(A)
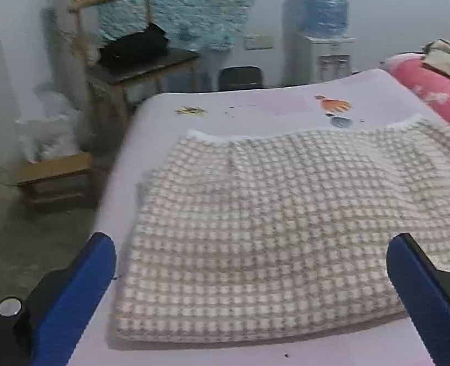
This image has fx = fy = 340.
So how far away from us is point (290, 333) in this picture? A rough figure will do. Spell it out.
Two hundred seventy-two millimetres
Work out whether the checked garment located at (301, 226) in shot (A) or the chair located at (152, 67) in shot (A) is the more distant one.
The chair
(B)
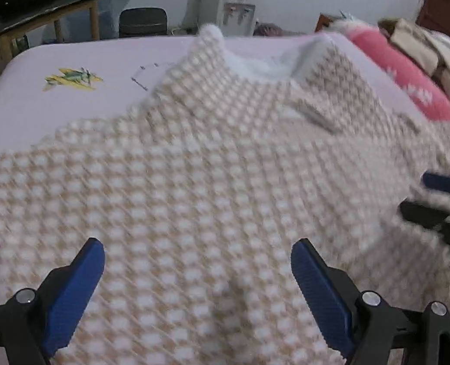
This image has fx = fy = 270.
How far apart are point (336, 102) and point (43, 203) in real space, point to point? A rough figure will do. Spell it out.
Two hundred ninety-two millimetres
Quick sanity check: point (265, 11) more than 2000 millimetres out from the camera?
No
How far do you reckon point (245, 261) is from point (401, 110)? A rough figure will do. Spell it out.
Three hundred four millimetres
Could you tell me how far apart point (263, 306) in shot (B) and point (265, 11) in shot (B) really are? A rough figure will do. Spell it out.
One thousand seven hundred seven millimetres
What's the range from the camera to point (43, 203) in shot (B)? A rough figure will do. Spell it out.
One hundred forty-three millimetres
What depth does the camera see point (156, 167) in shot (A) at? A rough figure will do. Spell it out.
Five hundred eighteen millimetres
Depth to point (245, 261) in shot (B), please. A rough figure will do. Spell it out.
One hundred fifty-five millimetres
